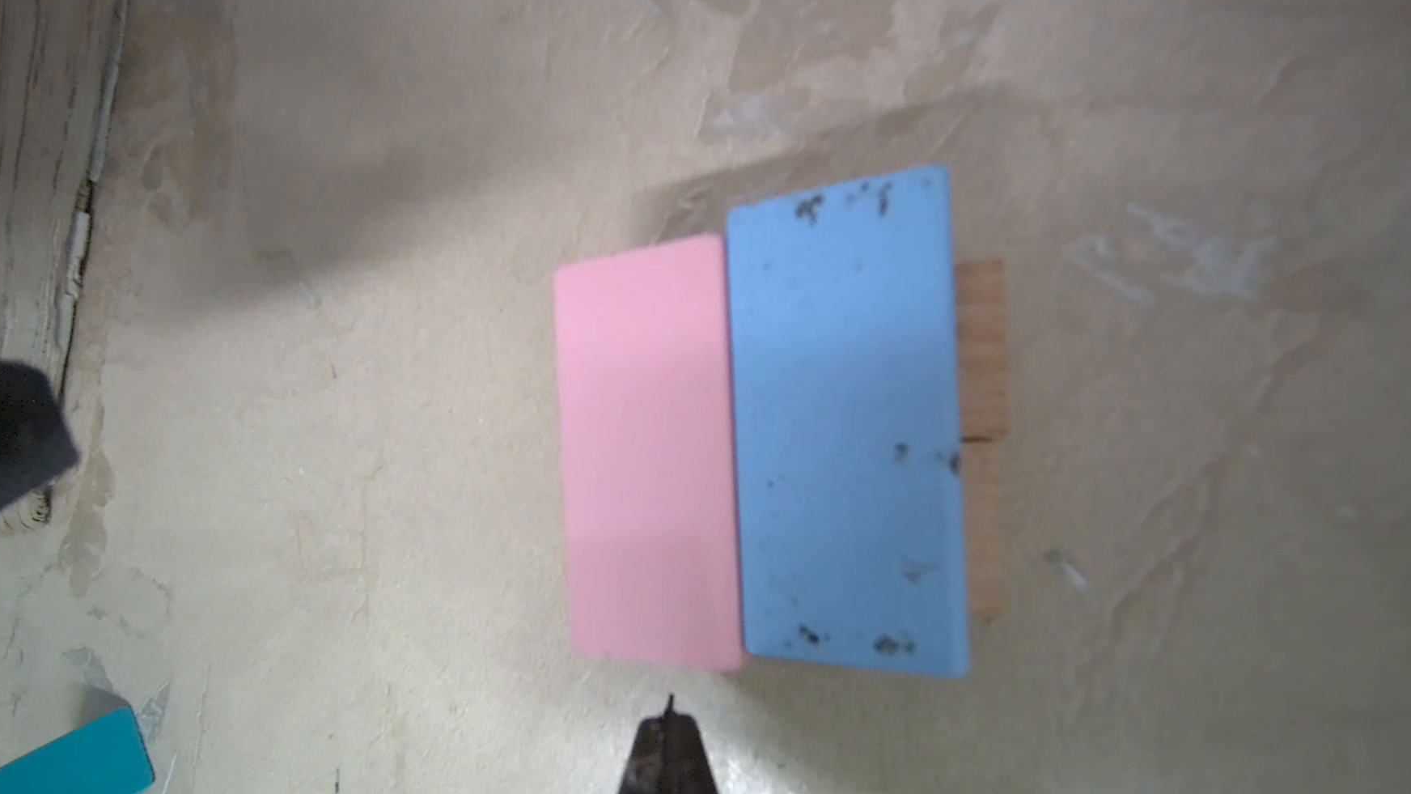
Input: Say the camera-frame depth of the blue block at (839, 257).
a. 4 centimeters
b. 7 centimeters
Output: b.
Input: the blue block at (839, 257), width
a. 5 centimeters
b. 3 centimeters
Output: b.
